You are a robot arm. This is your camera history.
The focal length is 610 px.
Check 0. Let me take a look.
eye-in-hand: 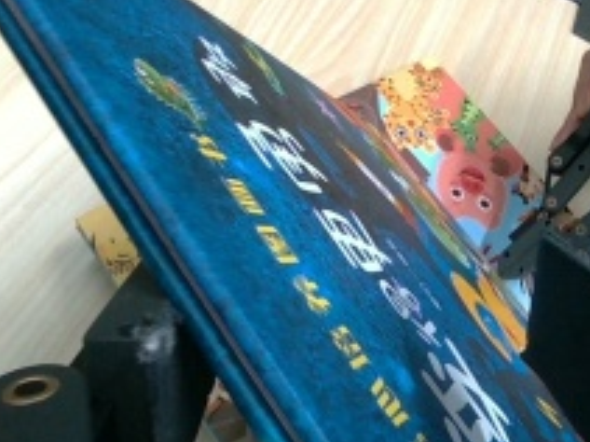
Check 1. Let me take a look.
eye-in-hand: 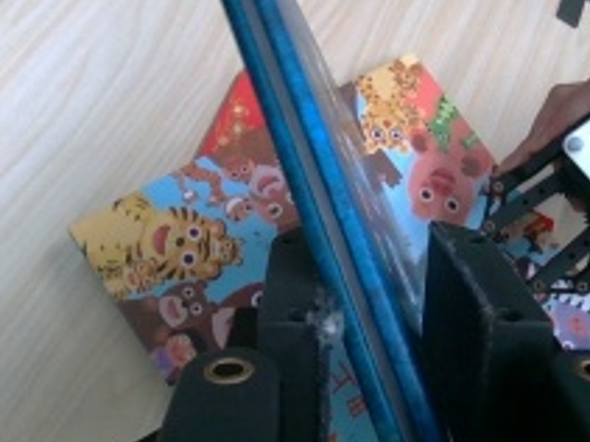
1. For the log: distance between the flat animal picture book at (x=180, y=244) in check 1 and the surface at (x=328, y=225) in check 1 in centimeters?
25.3
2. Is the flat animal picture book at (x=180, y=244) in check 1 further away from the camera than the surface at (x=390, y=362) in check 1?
Yes
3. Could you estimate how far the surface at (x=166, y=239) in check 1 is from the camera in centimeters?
33.4
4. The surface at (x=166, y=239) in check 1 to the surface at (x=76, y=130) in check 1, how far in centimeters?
10.0
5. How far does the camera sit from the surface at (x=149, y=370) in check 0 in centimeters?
6.7
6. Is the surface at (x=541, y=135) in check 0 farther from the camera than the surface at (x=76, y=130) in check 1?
Yes
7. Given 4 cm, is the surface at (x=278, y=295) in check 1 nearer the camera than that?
No
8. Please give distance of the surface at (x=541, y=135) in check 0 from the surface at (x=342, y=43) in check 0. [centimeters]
16.3
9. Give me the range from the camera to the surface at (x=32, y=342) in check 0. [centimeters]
29.9
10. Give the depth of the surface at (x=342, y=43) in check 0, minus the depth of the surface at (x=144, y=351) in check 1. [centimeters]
10.0
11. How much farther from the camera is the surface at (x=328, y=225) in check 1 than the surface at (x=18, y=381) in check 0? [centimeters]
2.6
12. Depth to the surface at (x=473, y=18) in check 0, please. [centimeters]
48.9
